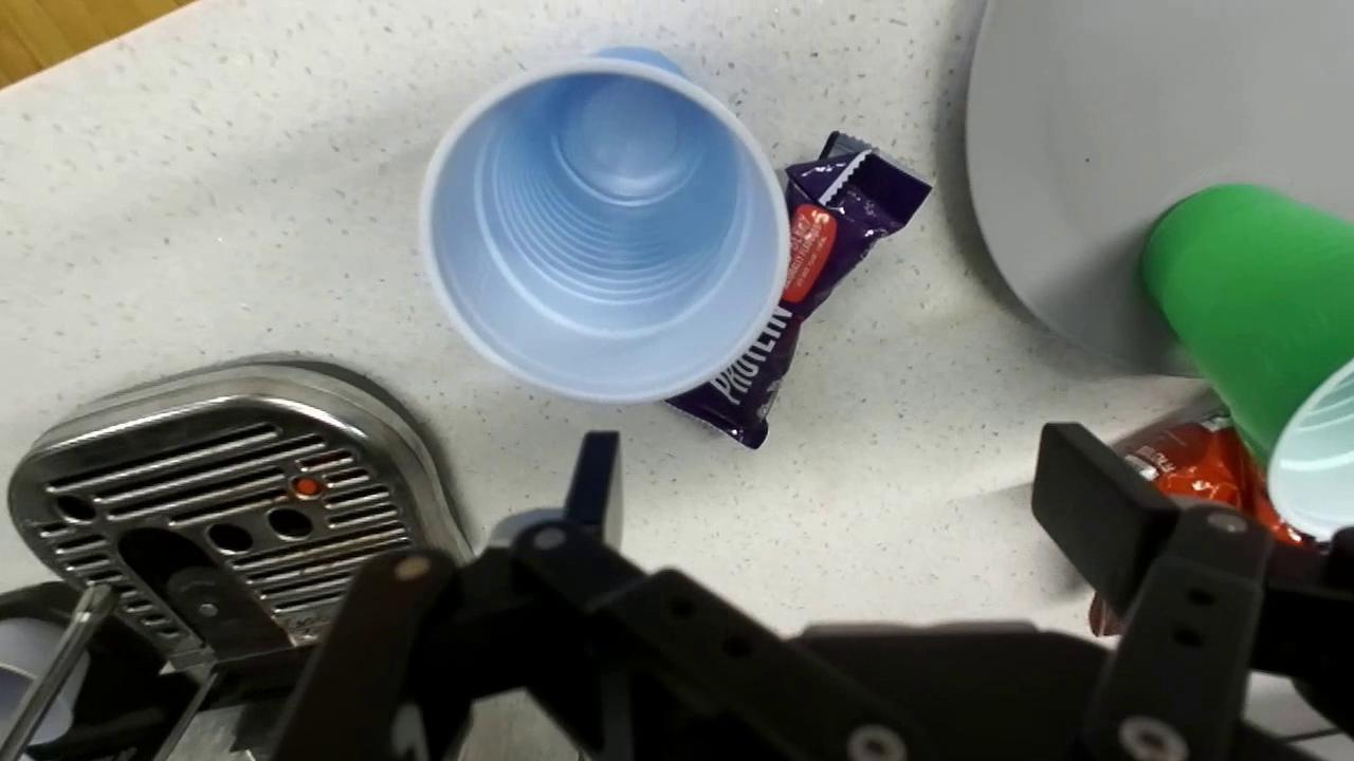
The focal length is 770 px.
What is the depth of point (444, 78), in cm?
28.3
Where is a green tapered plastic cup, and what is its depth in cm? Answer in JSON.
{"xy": [1248, 257], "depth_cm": 26.4}
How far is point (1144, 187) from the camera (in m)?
0.30
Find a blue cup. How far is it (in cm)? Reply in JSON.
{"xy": [604, 228], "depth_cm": 28.7}
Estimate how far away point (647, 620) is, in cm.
8.9
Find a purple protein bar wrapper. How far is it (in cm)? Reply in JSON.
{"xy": [853, 193], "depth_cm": 28.0}
